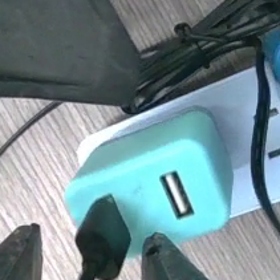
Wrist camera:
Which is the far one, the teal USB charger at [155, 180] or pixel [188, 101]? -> pixel [188, 101]
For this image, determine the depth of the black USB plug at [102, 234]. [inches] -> 5.2 inches
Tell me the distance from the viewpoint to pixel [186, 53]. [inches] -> 8.4 inches
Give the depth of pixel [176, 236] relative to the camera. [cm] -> 14.5 centimeters
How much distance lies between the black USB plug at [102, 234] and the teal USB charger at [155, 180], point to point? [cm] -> 2.0 centimeters
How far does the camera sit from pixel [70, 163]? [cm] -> 23.1 centimeters
